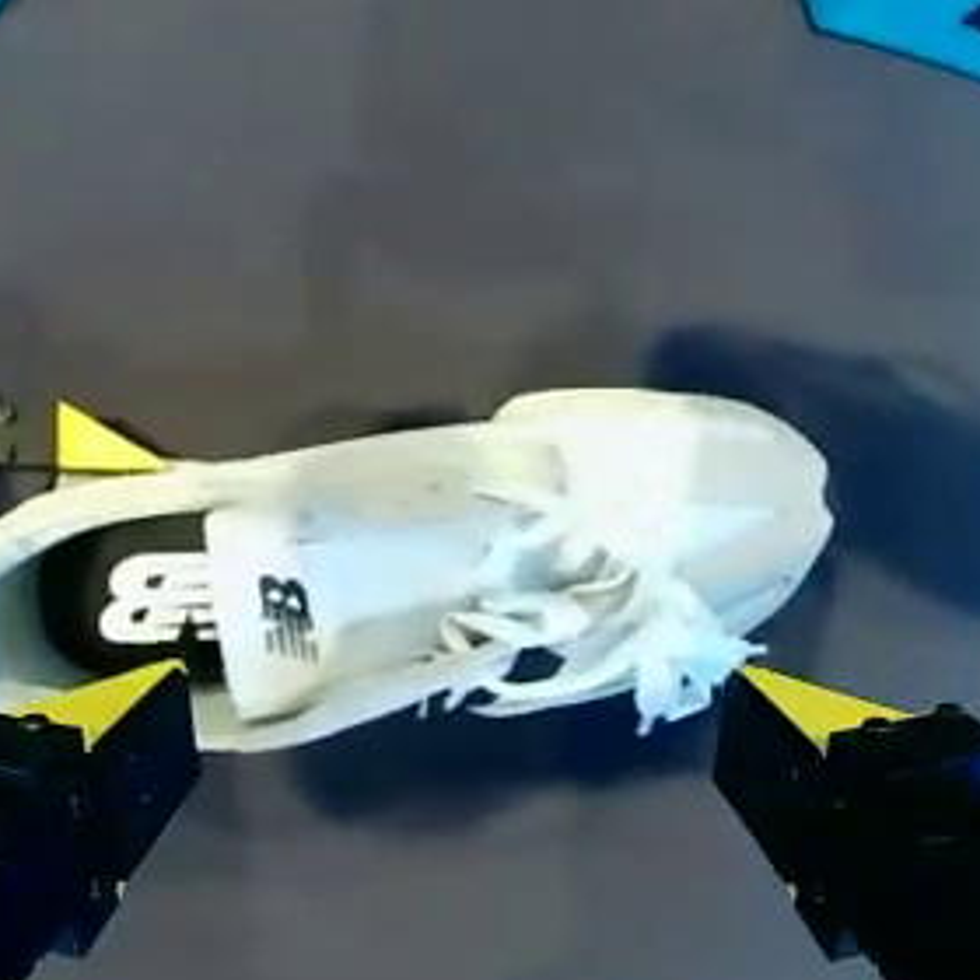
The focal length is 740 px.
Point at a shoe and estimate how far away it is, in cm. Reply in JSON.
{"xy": [614, 530], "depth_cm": 21.1}
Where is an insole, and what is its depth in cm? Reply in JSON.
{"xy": [117, 589], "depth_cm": 20.9}
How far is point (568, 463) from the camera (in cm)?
21.5
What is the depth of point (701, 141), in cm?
30.1
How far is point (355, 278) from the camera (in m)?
0.27
